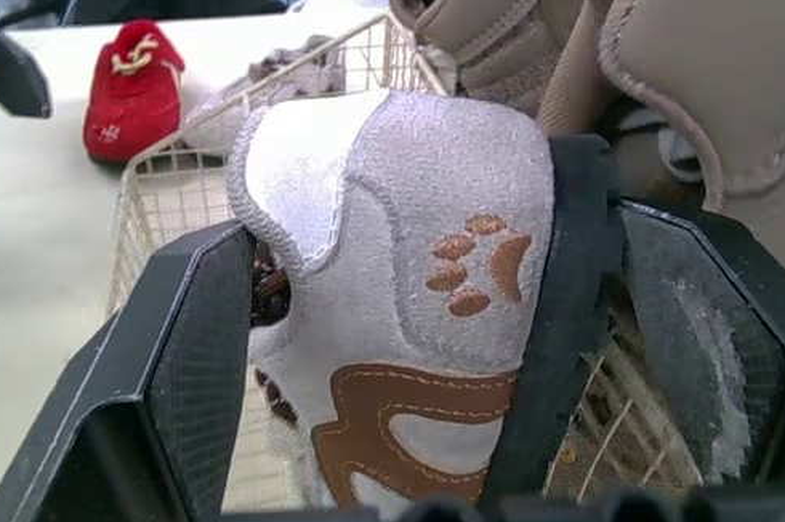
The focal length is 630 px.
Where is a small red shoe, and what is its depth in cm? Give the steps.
Location: (135, 92)
Edge pixels: (92, 89), (179, 94)
Size in pixels = √((179 − 92)² + (94 − 89)²) = 87 px
Actual size ≈ 6.9 cm
Depth = focal length × actual size ÷ size in pixels = 630 × 6.9 ÷ 87 = 50.0 cm
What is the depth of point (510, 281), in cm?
9.4
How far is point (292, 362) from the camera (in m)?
0.107
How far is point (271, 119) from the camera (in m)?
0.111
